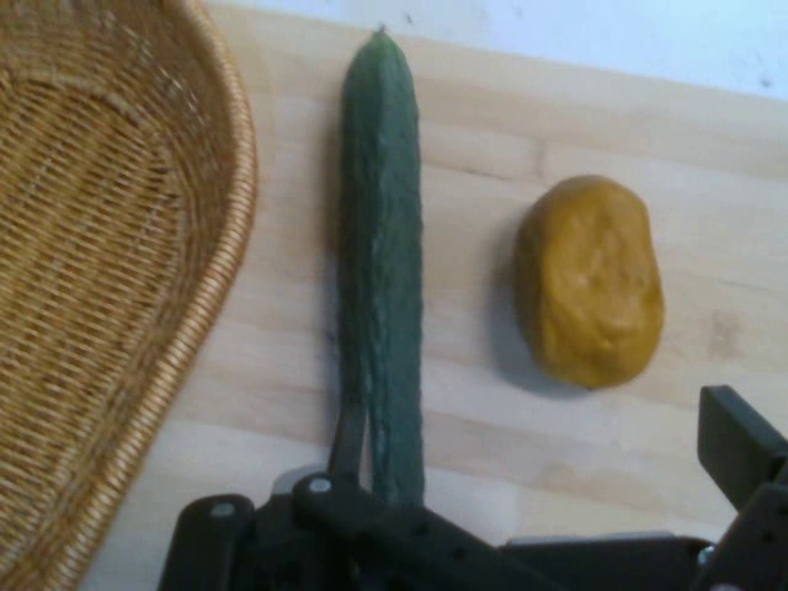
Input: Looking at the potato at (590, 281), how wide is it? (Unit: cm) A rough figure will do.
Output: Somewhere near 6 cm.
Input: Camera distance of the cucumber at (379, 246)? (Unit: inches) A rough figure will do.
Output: 13 in from the camera.
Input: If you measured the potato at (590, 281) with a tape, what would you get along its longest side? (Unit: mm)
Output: Somewhere around 92 mm.
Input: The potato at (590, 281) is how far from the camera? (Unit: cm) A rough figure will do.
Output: Estimated at 31 cm.
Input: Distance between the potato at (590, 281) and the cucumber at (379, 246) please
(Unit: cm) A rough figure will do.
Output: Looks like 9 cm.
